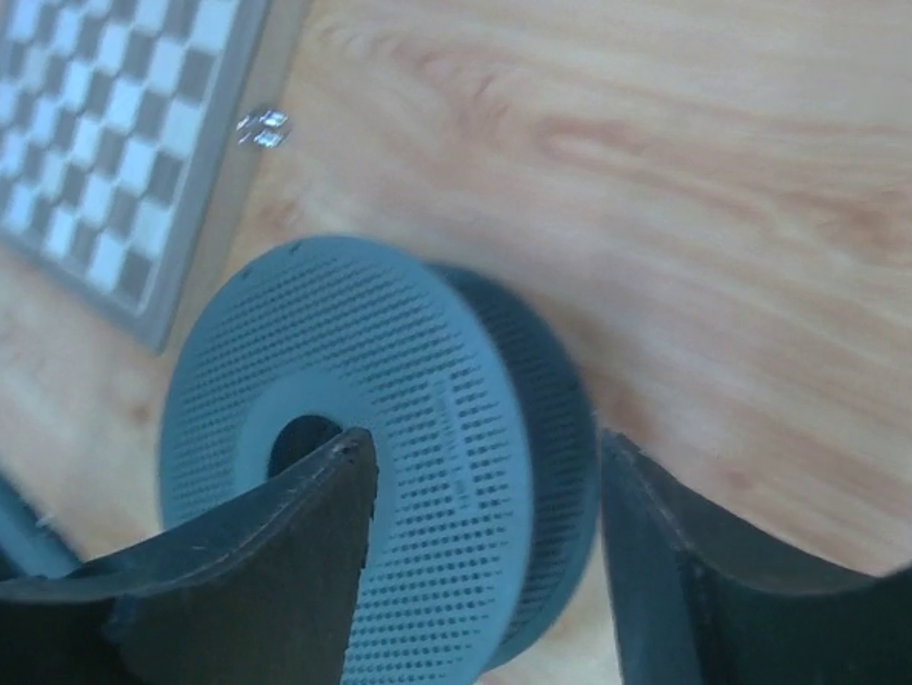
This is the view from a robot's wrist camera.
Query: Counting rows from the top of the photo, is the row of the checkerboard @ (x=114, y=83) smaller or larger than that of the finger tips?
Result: Smaller
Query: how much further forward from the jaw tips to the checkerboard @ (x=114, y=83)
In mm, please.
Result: 317 mm
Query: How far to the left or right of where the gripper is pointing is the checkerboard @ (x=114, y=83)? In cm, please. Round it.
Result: Left 24 cm
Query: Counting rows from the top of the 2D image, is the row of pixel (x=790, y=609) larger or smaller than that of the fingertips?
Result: Larger
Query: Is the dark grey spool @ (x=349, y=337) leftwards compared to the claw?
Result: Yes
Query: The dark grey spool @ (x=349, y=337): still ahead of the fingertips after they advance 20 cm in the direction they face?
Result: No
